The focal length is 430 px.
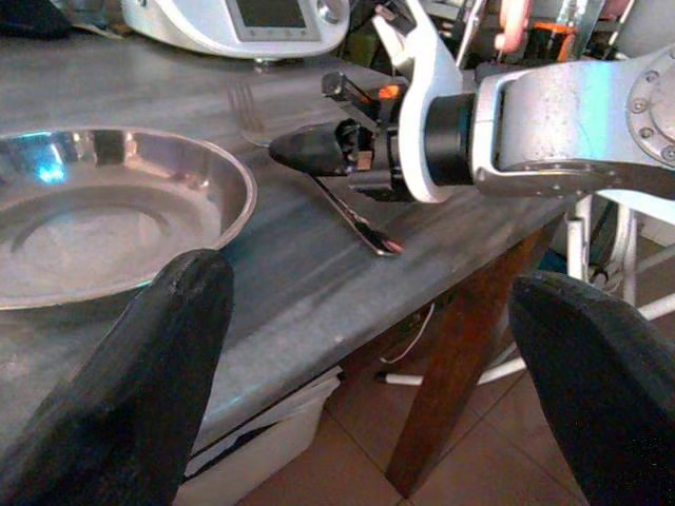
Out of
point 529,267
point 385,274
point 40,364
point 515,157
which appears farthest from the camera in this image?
point 529,267

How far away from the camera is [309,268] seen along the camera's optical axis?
22.3 cm

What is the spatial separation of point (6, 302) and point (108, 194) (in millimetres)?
114

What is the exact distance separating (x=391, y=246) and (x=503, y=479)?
847 millimetres

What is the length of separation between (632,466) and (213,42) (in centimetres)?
53.0

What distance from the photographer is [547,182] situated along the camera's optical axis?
18.4 centimetres

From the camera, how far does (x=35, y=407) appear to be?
14.4 cm

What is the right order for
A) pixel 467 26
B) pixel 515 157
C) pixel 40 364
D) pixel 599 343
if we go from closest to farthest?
1. pixel 599 343
2. pixel 40 364
3. pixel 515 157
4. pixel 467 26

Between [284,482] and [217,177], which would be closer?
[217,177]

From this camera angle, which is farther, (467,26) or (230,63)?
(467,26)

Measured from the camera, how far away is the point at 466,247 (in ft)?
0.846

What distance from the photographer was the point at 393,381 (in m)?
1.015

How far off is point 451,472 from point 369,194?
2.717ft

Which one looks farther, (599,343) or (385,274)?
(385,274)

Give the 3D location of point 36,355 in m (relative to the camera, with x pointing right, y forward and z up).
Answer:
(-0.114, 0.159, -0.039)

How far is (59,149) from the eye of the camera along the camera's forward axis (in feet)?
0.788

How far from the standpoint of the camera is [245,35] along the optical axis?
19.75 inches

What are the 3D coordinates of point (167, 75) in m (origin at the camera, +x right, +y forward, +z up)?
(-0.189, 0.465, 0.194)

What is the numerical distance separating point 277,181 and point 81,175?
115 mm

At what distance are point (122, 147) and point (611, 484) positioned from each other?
0.273 meters

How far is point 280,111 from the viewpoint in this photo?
41.3 cm

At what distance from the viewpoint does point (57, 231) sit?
21.7cm

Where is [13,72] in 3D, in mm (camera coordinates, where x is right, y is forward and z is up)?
(-318, 414, 176)
